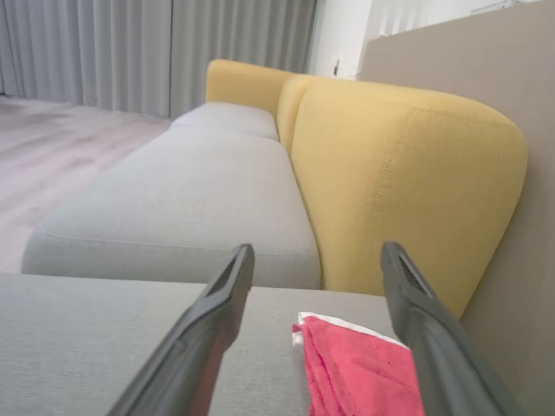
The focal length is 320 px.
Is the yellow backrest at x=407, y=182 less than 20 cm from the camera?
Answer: no
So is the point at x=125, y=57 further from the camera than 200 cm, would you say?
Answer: yes
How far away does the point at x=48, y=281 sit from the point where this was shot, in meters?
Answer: The point at x=48, y=281 sits about 0.432 m away.
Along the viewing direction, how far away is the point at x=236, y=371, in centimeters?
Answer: Roughly 31.5 cm.
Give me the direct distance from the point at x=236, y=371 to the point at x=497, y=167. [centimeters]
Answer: Somewhere around 51.7 cm.
